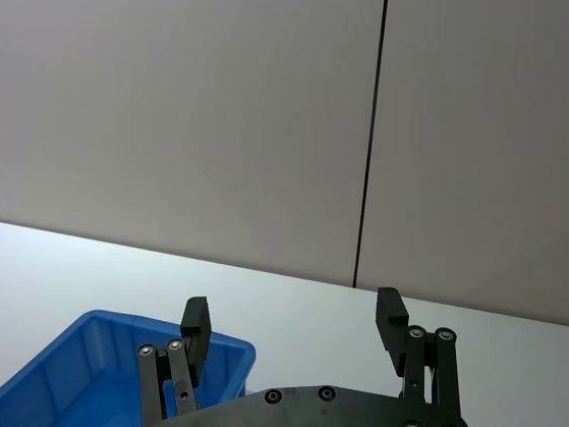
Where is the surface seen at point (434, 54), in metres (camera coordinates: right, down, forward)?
(0.162, -0.172, 0.429)

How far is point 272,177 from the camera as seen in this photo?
0.548 meters

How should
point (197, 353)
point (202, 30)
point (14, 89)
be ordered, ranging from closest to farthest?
point (197, 353), point (202, 30), point (14, 89)

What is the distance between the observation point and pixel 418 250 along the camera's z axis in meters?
0.524

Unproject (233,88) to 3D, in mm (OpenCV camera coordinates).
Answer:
(-66, -162, 514)

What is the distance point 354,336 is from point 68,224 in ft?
1.727

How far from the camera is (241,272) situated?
592mm

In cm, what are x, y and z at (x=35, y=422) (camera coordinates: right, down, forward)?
(-20.9, 17.5, 33.6)

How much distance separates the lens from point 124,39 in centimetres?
53.2

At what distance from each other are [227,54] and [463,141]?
303 millimetres

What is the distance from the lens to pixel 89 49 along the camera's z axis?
553mm

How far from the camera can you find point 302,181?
0.536 m

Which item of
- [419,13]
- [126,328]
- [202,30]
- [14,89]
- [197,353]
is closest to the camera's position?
[197,353]

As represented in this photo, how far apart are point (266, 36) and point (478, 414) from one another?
46.2cm

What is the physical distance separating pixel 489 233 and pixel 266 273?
0.301m

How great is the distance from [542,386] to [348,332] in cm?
20.2

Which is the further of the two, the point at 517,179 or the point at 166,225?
the point at 166,225

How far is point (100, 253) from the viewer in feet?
2.063

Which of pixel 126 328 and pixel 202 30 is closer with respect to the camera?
pixel 126 328

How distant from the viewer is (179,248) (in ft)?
2.107

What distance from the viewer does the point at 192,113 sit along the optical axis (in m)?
0.546

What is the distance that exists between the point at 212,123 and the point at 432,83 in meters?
0.282
